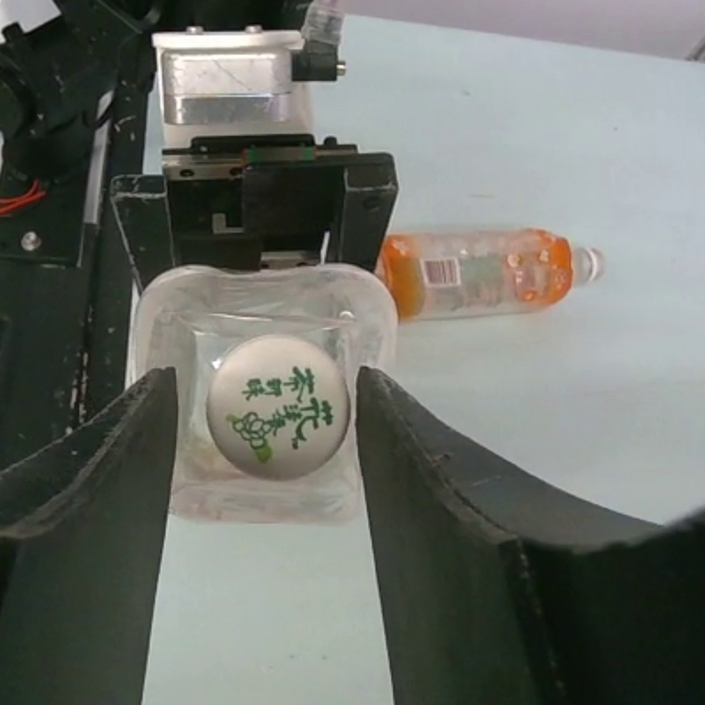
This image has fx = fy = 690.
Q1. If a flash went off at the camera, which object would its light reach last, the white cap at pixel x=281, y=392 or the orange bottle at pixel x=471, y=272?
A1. The orange bottle

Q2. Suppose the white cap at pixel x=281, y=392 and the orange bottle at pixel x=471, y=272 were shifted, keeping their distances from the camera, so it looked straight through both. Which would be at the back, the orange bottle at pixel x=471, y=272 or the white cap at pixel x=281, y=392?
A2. The orange bottle

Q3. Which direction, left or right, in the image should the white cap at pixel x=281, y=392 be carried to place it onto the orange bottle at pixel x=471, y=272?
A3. Right

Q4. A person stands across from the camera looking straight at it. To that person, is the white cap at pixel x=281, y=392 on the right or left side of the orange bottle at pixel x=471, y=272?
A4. Right

